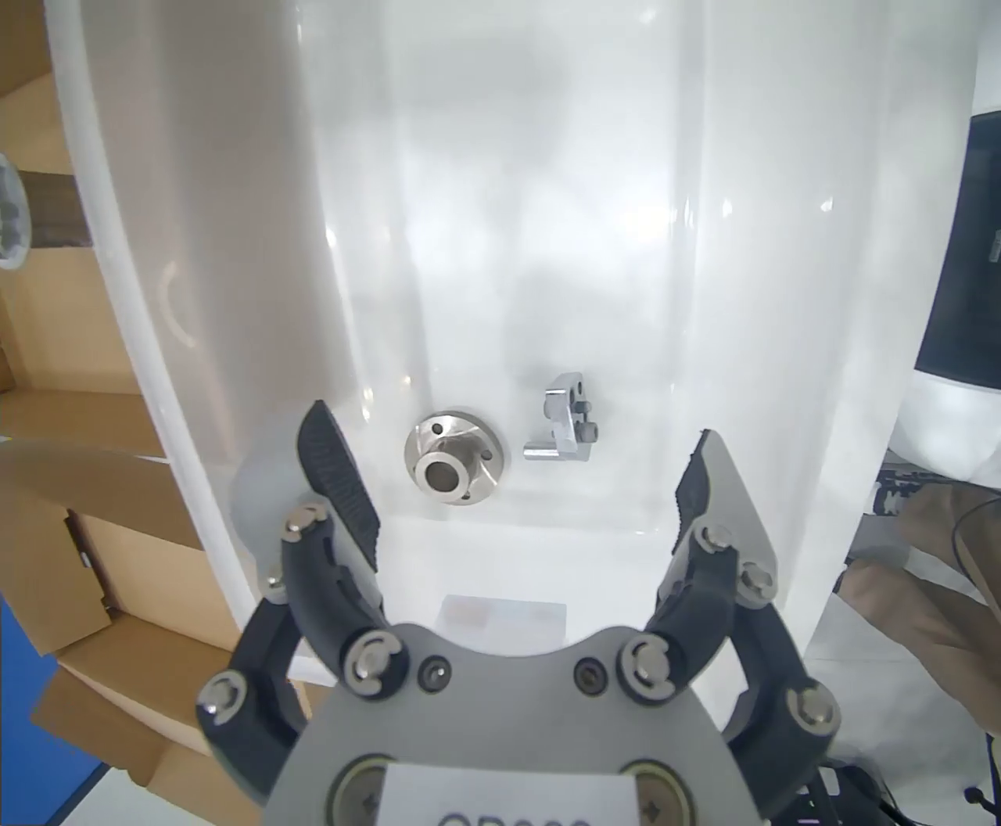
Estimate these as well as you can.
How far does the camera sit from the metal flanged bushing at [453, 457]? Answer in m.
0.192 m.
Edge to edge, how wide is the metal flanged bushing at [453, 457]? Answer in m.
0.049 m.
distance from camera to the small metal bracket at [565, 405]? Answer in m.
0.172 m.
